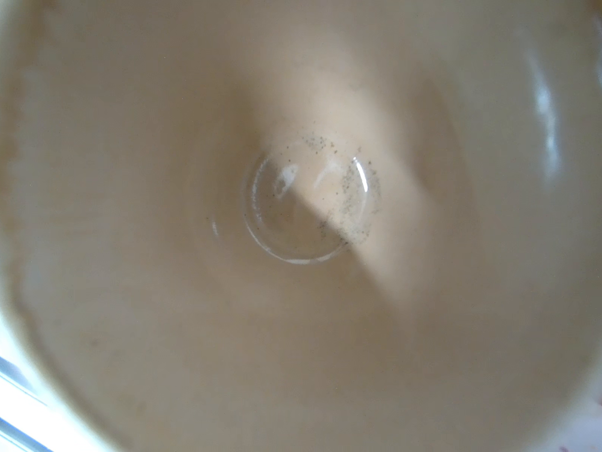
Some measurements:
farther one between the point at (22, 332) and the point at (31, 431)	the point at (31, 431)
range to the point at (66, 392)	3.8 centimetres
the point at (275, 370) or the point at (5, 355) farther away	the point at (5, 355)
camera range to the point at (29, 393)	13.3 centimetres
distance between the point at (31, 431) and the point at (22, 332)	17.0 centimetres
